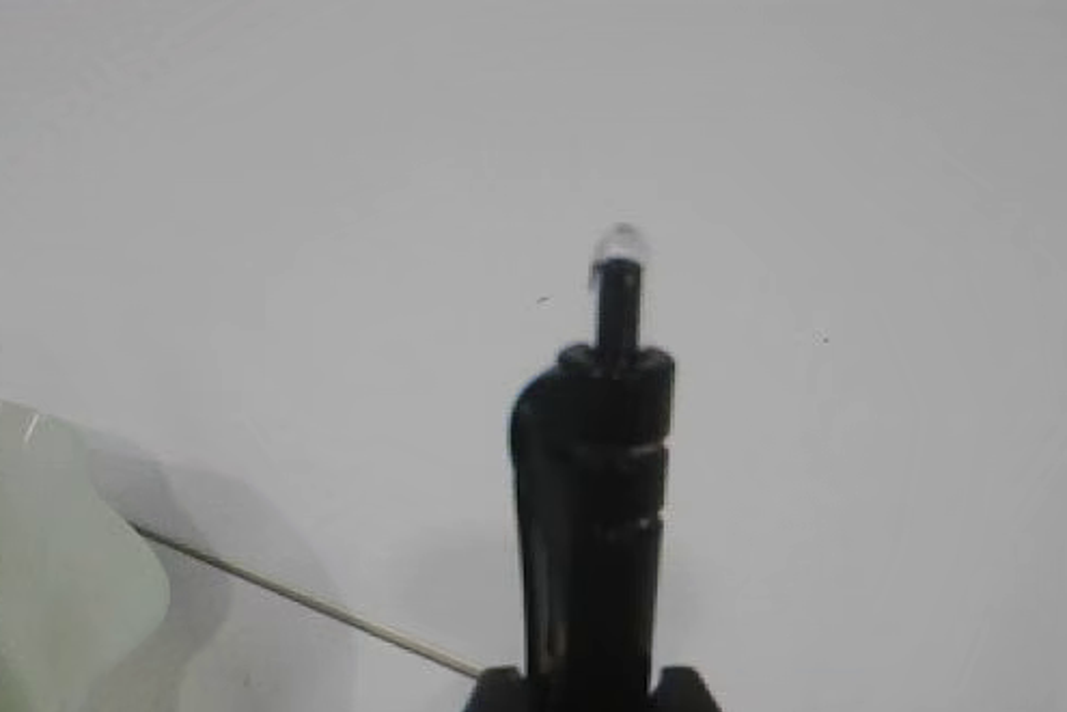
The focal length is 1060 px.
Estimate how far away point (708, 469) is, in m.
0.38
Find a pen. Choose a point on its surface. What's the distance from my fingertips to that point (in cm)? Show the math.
Where the fingertips would meet: at (582, 699), depth ≈ 12.1 cm
Pen: at (591, 421), depth ≈ 9.8 cm
Ahead = object depth - fingertip depth = 9.8 - 12.1 = -2.3 cm
Right of the fingertips ≈ 0.1 cm
Down from the fingertips ≈ -3.1 cm
Total distance = √(ahead² + right² + down²) = √((-2.3)² + 0.1² + (-3.1)²) = 3.9 cm
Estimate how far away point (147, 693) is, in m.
0.32
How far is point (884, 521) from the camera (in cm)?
36.3
